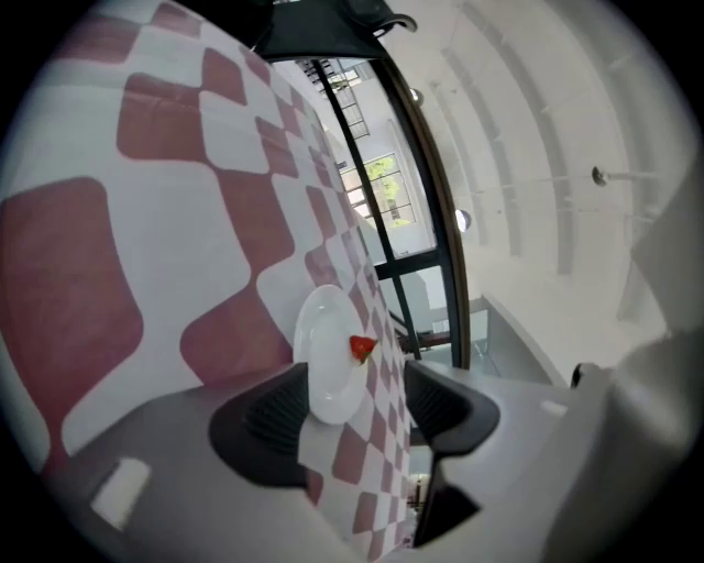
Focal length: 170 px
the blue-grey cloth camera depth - Not visible.
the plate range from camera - 171 millimeters.
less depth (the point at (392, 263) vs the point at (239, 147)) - The point at (239, 147).
